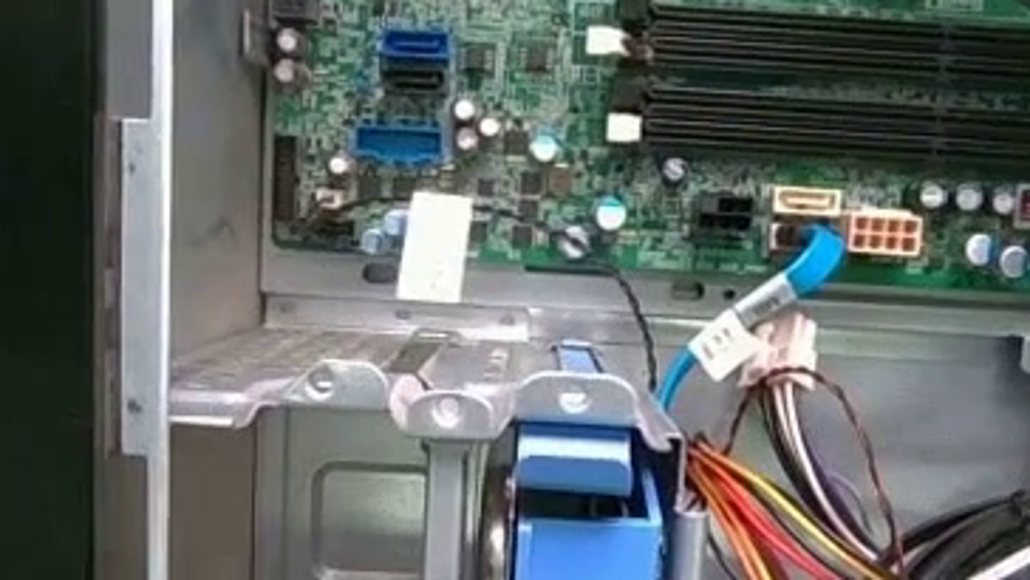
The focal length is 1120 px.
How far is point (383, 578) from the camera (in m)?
0.323
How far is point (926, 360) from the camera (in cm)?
30.9
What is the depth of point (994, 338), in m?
0.308
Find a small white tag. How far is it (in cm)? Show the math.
Location: (431, 270)
Edge pixels: (427, 302), (442, 193)
Size in the image = √((442 - 427)² + (302 - 193)²) = 110 px
True size ≈ 2.4 cm
Distance from the camera = focal length × true size / size in the image = 1120 × 2.4 / 110 = 24.4 cm
